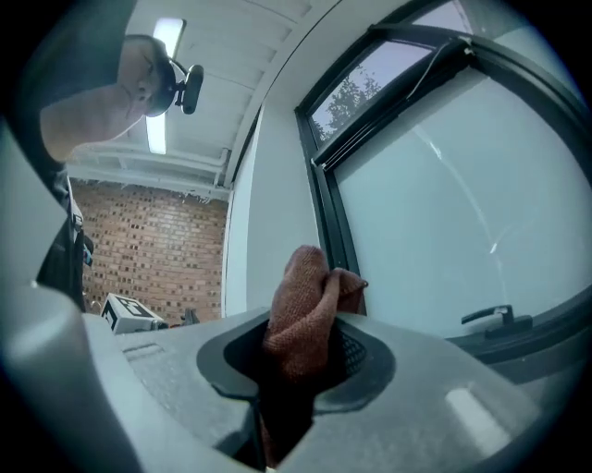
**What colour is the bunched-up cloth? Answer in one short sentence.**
The cloth is reddish-brown.

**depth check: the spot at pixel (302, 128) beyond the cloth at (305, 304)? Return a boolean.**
true

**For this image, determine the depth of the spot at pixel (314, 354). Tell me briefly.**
0.067 m.

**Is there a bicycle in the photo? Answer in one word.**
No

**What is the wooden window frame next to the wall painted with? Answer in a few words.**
The frame is dark, not visibly wooden

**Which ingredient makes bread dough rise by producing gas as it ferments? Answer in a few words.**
Yeast

